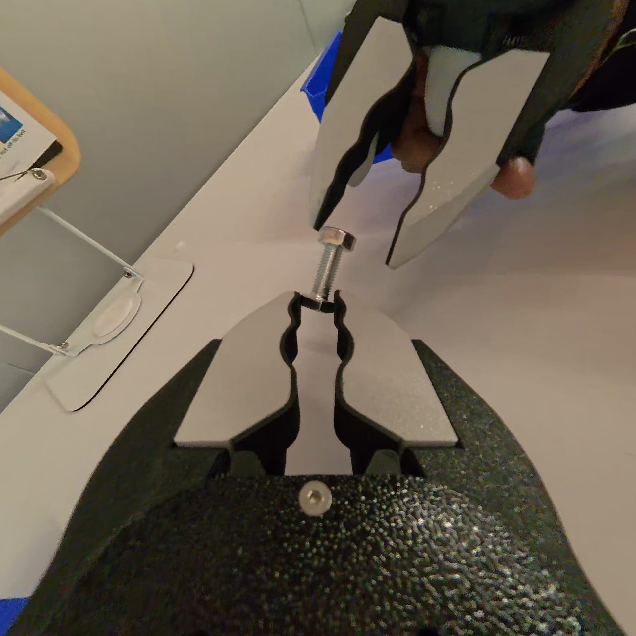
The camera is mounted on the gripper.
1. Find the real distance, not the image one, between the spot at pixel (307,310) and the spot at pixel (592,244).
A. 0.08m
B. 0.20m
C. 0.13m
B.
2. Find the real distance, not the image one, between the spot at pixel (527,92) and the spot at pixel (309,437).
A. 0.33m
B. 0.12m
C. 0.20m
C.
3. Find the real distance, not the image one, between the spot at pixel (632,500) and the spot at pixel (312,17).
A. 0.55m
B. 1.18m
B.
4. Of the spot at pixel (6,530) and the spot at pixel (527,92), which has the smaller depth?
A. the spot at pixel (527,92)
B. the spot at pixel (6,530)
A.
5. From the camera, how far is the spot at pixel (312,17)?
A. 0.37m
B. 0.78m
B.
6. camera to the spot at pixel (309,437) distance pls
A. 0.34m
B. 0.18m
B.
7. Of the spot at pixel (632,500) and the spot at pixel (592,244), which sits deeper in the scene?
A. the spot at pixel (632,500)
B. the spot at pixel (592,244)
B.
